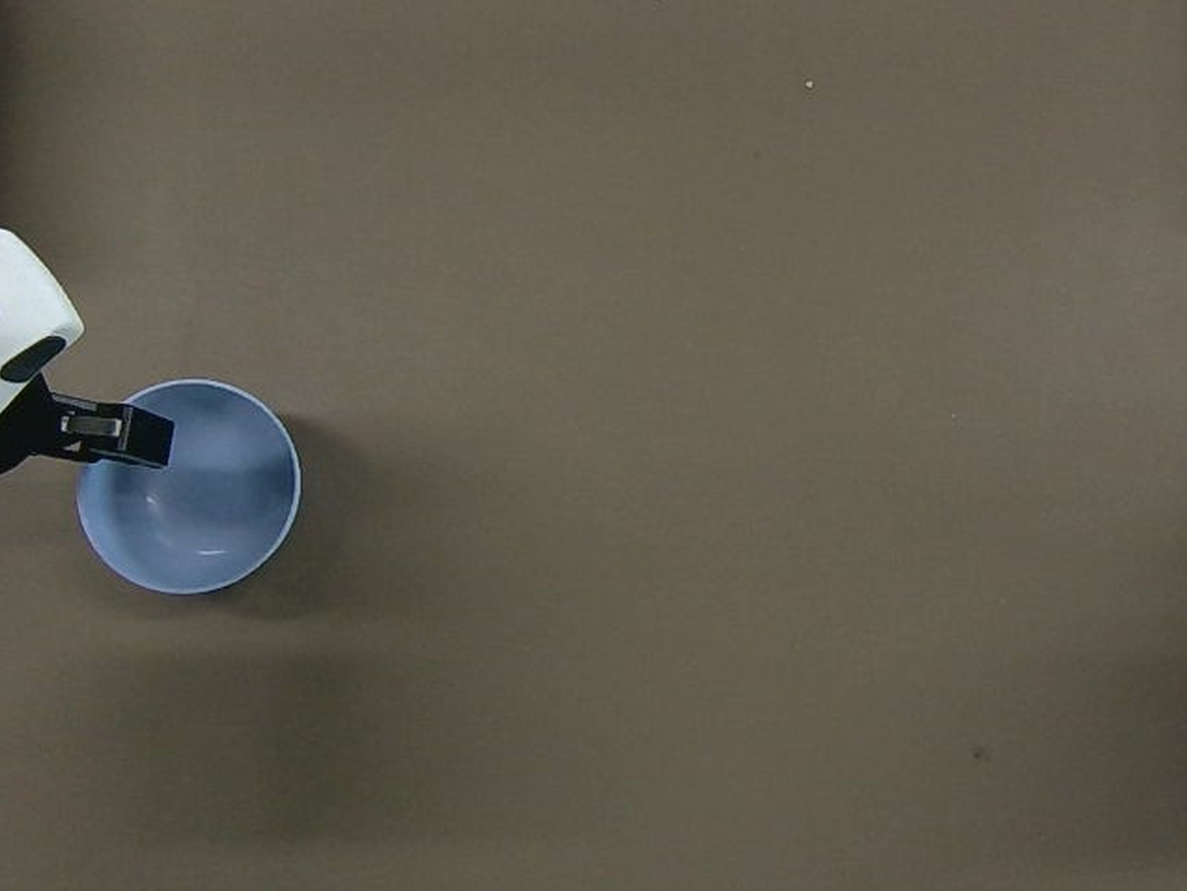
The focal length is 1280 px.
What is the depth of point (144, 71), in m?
0.886
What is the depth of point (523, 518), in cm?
85.1
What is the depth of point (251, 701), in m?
0.840
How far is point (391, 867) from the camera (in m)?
0.827
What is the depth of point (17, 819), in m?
0.823
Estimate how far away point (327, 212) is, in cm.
88.1
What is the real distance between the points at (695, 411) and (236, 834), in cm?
40.3
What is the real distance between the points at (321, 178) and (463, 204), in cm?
10.1
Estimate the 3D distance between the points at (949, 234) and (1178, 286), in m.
0.160
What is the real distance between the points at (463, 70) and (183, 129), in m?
0.196
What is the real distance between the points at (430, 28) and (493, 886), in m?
0.579
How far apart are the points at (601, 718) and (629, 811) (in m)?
0.063
